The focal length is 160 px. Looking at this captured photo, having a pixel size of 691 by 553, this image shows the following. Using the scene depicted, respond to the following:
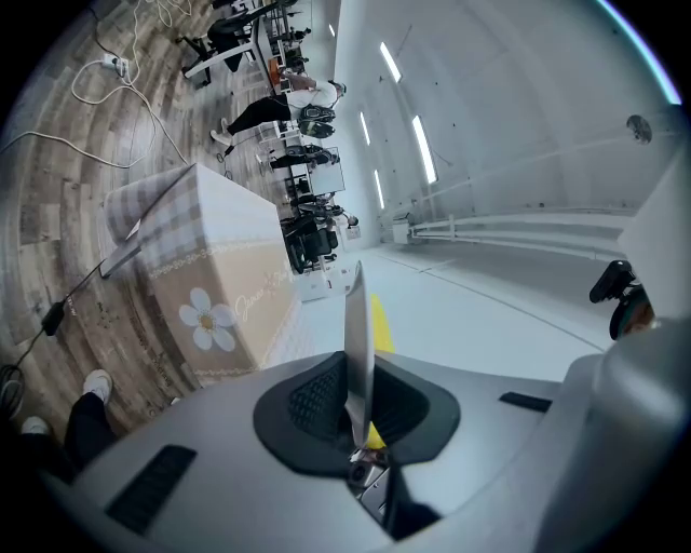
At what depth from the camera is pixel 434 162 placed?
6.094 feet

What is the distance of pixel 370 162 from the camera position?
155.00 inches

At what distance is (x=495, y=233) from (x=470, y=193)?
3.517 feet

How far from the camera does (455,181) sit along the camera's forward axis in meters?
2.132

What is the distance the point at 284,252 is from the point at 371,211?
4038mm

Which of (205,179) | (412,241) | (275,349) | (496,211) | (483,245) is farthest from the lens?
(412,241)

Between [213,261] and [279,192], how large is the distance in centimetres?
361.6

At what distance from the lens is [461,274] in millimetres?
1523

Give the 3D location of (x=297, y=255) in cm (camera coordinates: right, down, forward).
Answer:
(-68.4, -21.0, 215.0)

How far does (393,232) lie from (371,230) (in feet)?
3.453

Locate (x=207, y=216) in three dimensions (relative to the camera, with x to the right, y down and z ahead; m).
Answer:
(-0.311, -0.121, 0.287)

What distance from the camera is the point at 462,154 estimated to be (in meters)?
1.805

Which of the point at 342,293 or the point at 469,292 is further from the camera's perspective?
the point at 342,293

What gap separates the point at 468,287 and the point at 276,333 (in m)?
1.497

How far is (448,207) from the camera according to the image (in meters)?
2.427

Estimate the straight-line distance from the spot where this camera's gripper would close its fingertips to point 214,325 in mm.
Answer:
395

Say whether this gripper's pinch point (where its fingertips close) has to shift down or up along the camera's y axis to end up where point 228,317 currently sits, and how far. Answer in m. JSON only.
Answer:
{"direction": "down", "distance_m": 0.052}

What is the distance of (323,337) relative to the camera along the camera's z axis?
1.081 m

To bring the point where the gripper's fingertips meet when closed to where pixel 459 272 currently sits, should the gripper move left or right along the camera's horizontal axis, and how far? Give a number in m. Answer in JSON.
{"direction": "right", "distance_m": 1.209}

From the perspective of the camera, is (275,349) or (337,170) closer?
(275,349)

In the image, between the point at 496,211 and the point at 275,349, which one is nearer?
the point at 275,349

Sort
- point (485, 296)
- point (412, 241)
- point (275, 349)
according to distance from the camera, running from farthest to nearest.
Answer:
point (412, 241), point (485, 296), point (275, 349)

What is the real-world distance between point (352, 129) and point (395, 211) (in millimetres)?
2671

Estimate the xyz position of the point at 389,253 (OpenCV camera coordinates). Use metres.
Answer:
(0.856, -0.366, 3.308)

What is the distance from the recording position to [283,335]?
563mm

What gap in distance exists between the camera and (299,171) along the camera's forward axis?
12.674 ft

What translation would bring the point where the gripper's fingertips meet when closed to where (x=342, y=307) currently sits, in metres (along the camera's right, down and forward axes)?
(-0.055, 0.282, 1.366)
